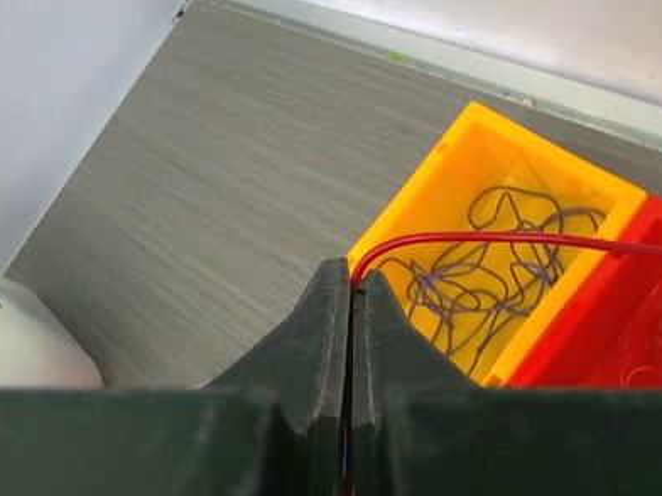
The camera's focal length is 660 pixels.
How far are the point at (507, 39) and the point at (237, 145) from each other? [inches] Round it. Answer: About 10 inches.
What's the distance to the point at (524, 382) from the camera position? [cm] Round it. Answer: About 32 centimeters.
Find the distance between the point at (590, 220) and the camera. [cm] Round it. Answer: About 39 centimeters.
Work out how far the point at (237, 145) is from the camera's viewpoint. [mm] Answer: About 588 millimeters.
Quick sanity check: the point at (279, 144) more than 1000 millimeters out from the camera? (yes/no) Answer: No.
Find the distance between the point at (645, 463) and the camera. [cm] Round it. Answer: About 3 centimeters.
